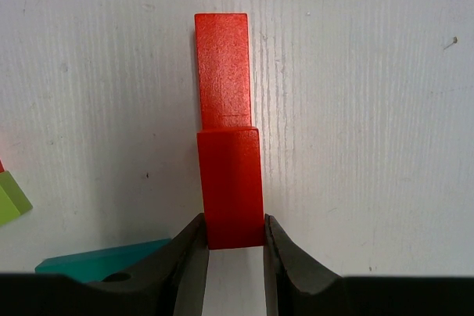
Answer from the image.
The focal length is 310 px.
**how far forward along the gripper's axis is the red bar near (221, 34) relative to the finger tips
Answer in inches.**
2.6 in

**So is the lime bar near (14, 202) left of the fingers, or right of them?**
left

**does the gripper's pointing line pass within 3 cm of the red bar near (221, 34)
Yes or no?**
no

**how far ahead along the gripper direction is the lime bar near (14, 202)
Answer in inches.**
0.5 in

